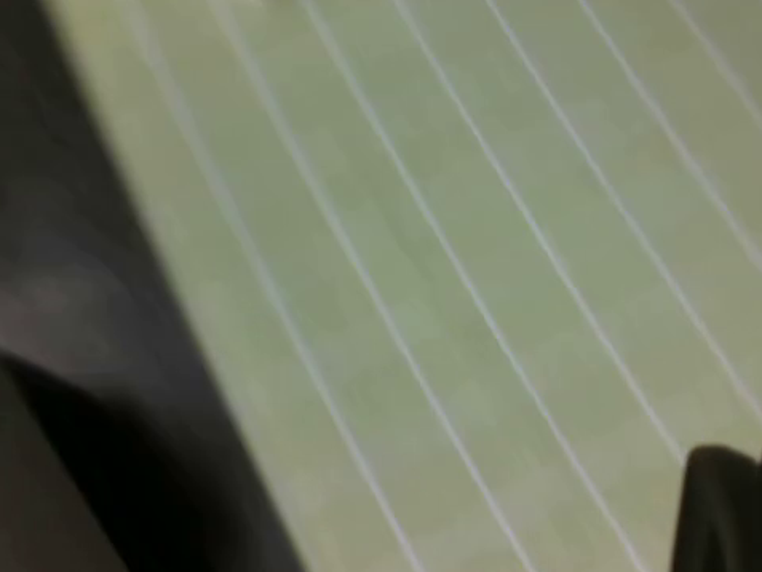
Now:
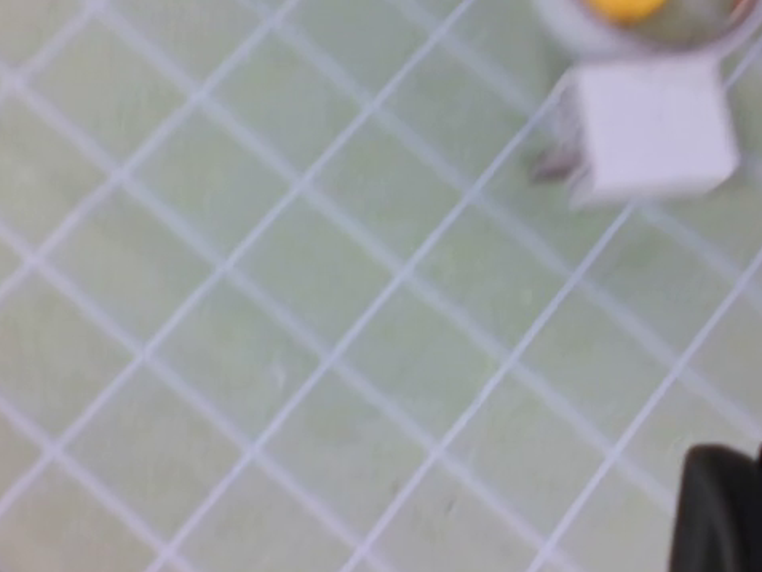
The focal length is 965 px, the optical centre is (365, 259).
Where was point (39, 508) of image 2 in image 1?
[342, 503]
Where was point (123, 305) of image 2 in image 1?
[443, 378]
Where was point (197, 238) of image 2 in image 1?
[511, 346]
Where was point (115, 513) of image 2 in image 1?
[392, 528]
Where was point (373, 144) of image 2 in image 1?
[671, 318]
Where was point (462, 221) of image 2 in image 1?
[726, 404]
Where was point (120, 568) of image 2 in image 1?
[384, 569]
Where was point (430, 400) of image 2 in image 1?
[653, 537]
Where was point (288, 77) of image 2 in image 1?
[620, 244]
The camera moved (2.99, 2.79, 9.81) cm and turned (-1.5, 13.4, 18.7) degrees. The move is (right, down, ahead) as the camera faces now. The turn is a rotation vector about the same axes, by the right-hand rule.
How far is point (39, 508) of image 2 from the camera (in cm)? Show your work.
Match in image 1: (342, 503)
Lens distortion: small
With the camera's turn undone = (342, 503) rotated by (1.5, -13.4, -18.7) degrees = (194, 513)
Shift in x = 194 - 39 = 155 px
Pixels from centre = 194 - 365 = -171 px
Depth = (focal length * move right - pixels from centre * move ahead) / shift = (965 * 2.99 - (-171) * 9.81) / 155 = (2885.35 - (-1677.51)) / 155 = 4562.86 / 155 = 29.4 cm
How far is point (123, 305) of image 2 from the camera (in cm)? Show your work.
Match in image 1: (443, 378)
Lens distortion: small
With the camera's turn undone = (443, 378) rotated by (1.5, -13.4, -18.7) degrees = (250, 359)
Shift in x = 250 - 123 = 127 px
Pixels from centre = 250 - 365 = -115 px
Depth = (focal length * move right - pixels from centre * move ahead) / shift = (965 * 2.99 - (-115) * 9.81) / 127 = (2885.35 - (-1128.15)) / 127 = 4013.5 / 127 = 31.6 cm
